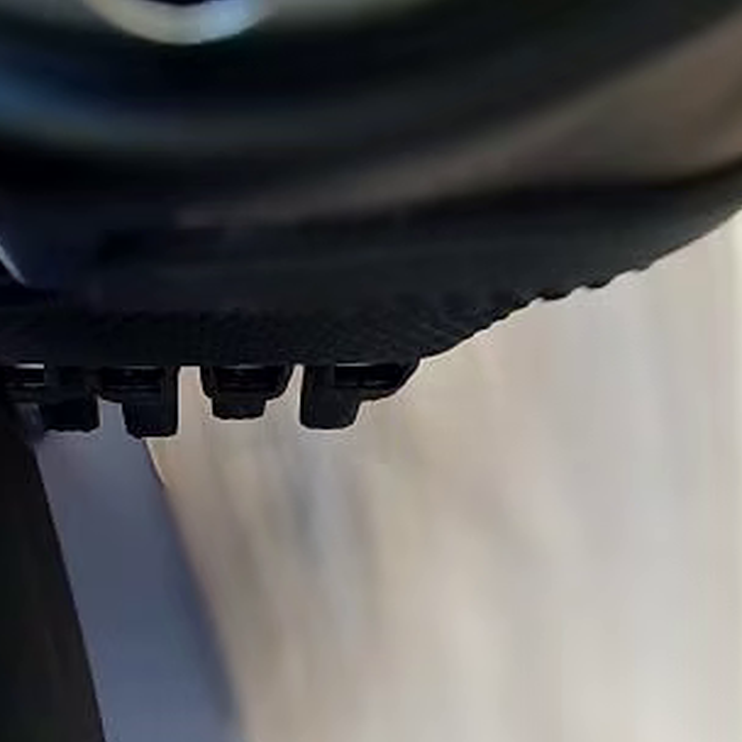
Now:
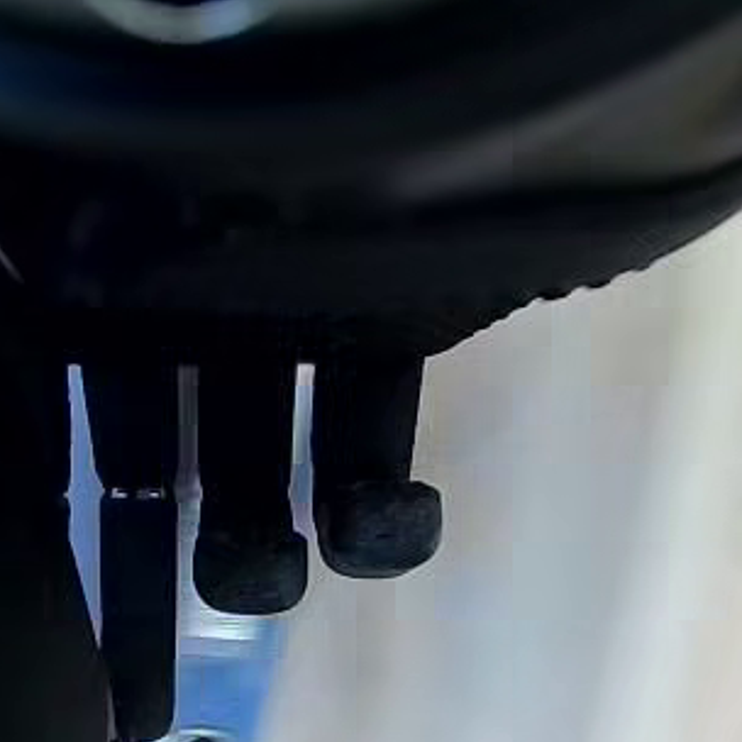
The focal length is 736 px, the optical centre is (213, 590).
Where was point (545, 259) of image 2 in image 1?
on the gripper
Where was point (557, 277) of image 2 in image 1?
on the gripper
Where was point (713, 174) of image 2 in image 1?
on the gripper
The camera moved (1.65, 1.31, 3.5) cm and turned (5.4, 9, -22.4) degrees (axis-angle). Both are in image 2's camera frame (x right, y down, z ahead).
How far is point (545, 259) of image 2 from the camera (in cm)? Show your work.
In image 1: it moves with the camera, so can't triangulate
Depth by eye ≈ 6.3 cm
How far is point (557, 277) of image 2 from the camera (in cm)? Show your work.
In image 1: it moves with the camera, so can't triangulate
Depth by eye ≈ 6.7 cm
